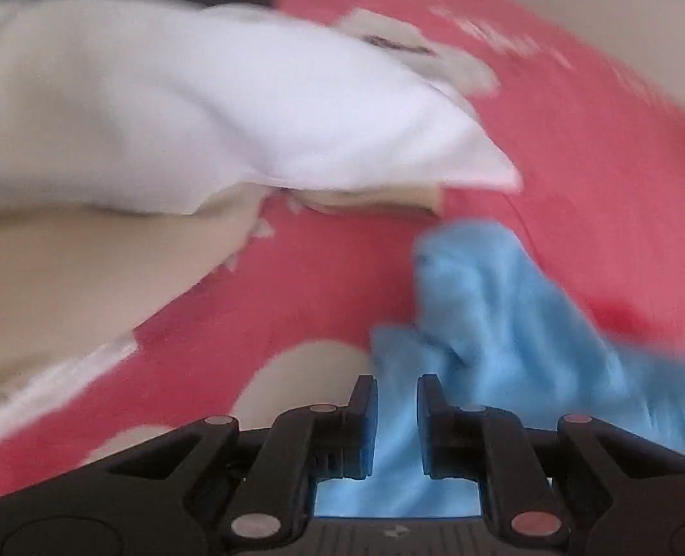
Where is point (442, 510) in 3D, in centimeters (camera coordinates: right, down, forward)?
(3.7, 9.0, 16.8)

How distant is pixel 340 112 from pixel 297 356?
135 millimetres

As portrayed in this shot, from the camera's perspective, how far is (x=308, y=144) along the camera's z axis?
257mm

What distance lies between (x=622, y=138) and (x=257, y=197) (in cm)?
33.3

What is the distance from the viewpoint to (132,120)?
19.5cm

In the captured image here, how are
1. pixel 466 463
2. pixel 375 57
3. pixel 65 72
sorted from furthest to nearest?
pixel 375 57 → pixel 65 72 → pixel 466 463

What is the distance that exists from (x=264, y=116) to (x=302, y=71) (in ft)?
0.111

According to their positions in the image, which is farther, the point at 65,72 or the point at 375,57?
the point at 375,57

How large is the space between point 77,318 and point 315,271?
0.132m

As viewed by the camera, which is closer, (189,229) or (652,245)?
(189,229)

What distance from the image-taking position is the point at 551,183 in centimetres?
33.0

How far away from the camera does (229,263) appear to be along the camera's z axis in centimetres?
27.2

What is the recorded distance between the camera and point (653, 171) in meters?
0.353

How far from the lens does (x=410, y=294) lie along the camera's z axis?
0.263 meters

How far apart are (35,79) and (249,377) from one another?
178mm

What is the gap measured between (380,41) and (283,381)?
1.212ft

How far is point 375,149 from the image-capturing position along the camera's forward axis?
11.05 inches

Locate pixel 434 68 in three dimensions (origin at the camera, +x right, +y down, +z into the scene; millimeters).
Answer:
(82, -198, 417)

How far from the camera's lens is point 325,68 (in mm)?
249

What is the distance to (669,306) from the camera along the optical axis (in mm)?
265

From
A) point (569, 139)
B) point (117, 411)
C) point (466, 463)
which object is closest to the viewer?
point (466, 463)

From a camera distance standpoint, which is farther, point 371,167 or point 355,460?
point 371,167

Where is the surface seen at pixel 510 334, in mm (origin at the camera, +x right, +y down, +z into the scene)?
(84, 29, 231)
